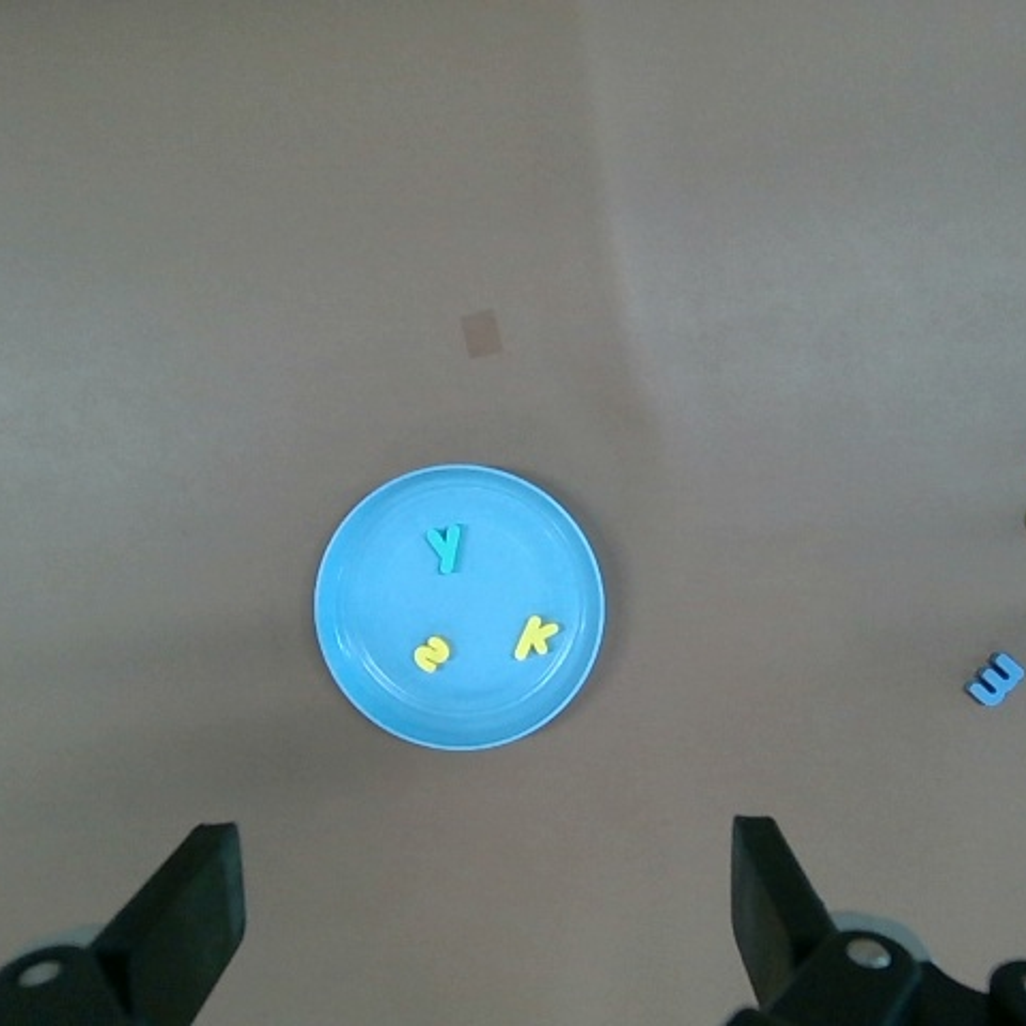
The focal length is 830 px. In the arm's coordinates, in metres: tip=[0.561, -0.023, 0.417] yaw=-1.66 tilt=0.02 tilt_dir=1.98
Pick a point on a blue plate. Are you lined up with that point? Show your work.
Blue plate: pixel (505, 556)
Going straight down, the gripper lands at: (537, 554)
Offset right in the image ≈ -0.023 m
Offset up in the image ≈ -0.002 m
Image right, in the arm's axes = (cos(yaw), sin(yaw)) = (cos(-1.66), sin(-1.66)) = (-0.089, -0.996)
Image up, in the arm's axes = (-sin(yaw), cos(yaw)) = (0.996, -0.089)
Move = offset right · image right + offset up · image up = -0.023 · (-0.089, -0.996) + (-0.002) · (0.996, -0.089) = (0.000, 0.023) m
Target = tip + move = (0.561, -0.023) + (0.000, 0.023) = (0.561, 0.000) m
Distance to move = √(0.000² + 0.023²) = 0.023 m
Lined up (within 0.02 m)? 0.023 ≥ 0.02, so no
